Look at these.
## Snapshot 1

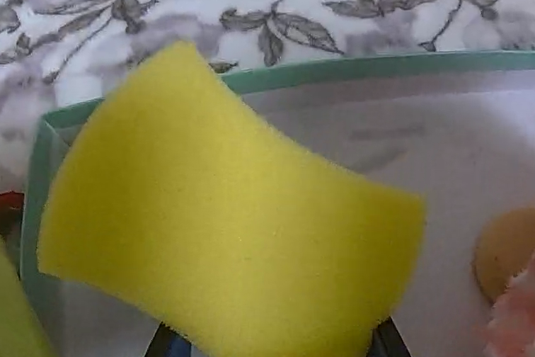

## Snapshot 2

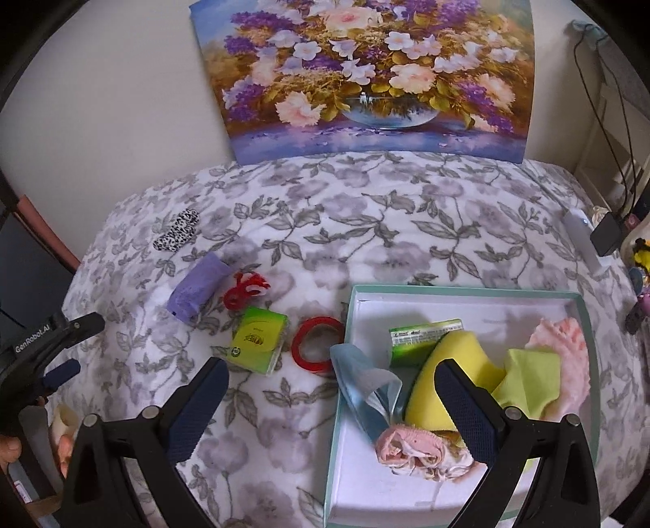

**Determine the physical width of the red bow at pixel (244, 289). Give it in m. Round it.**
0.03

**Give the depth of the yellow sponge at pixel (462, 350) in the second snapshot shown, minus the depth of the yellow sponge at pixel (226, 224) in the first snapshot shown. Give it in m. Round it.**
0.05

